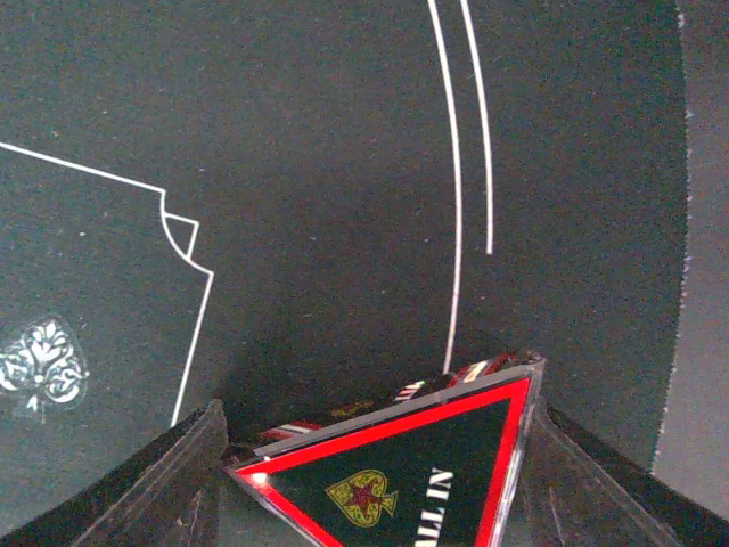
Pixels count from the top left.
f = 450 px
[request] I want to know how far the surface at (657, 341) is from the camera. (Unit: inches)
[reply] Around 4.0 in.
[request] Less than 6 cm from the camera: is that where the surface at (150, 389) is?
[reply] No
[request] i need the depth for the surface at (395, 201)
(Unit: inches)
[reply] The camera is 3.8 in from the surface at (395, 201).
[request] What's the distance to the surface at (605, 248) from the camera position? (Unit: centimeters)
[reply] 10.0 cm, roughly.
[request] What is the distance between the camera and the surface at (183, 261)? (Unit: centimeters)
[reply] The camera is 9.5 cm from the surface at (183, 261).
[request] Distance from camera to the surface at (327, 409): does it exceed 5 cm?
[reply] Yes
